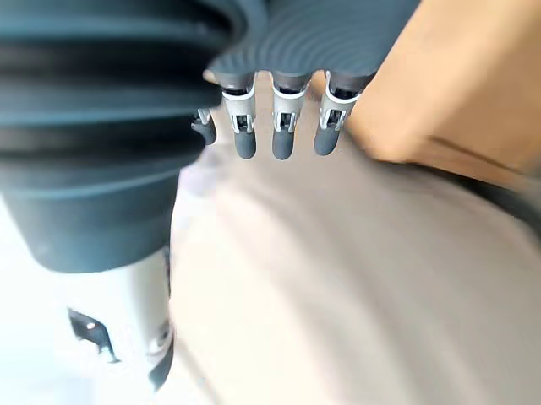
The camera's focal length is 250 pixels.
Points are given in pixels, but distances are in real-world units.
**Question:** Distance of the spot at (326, 305) relative to the spot at (351, 26)? Tell me briefly.
**Answer:** They're about 10.1 in apart.

**Question:** From the camera, how far is the spot at (389, 35)? Tell me briefly.
**Answer:** Around 2.6 in.

**Question:** Need to know the nearer one: the spot at (19, 68) or the spot at (255, 283). Tell me briefly.
**Answer:** The nearer one is the spot at (19, 68).

**Question:** Camera distance of the spot at (351, 26)? Tell me briefly.
**Answer:** That's 2.4 in.

**Question:** Estimate depth: the spot at (352, 298). Tell me briefly.
**Answer:** Around 10.7 in.

**Question:** Is the spot at (336, 35) or is the spot at (326, 305) the farther one from the camera? Tell me briefly.
**Answer:** The spot at (326, 305), it's more distant.

